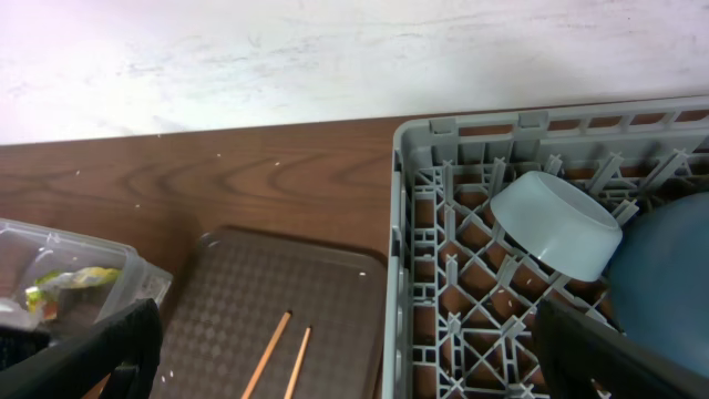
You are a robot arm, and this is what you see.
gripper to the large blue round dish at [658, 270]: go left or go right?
right

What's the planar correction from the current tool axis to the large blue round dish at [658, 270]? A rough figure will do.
10 inches right, 4 inches down

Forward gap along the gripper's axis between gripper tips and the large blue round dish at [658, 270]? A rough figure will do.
7 inches

